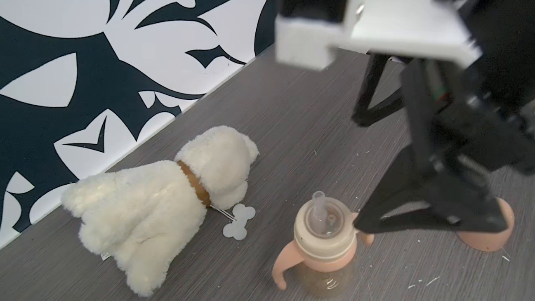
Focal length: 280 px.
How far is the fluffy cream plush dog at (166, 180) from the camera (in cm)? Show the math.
Real size ≈ 20.4 cm
Edge pixels: (98, 253), (219, 126)
Size in the image = √((219 - 98)² + (253 - 126)²) = 175 px
Distance = focal length · real size / size in the image = 280 · 20.4 / 175 = 32.6 cm
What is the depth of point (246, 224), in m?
0.41
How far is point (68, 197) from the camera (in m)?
0.32
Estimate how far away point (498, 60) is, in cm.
12.2
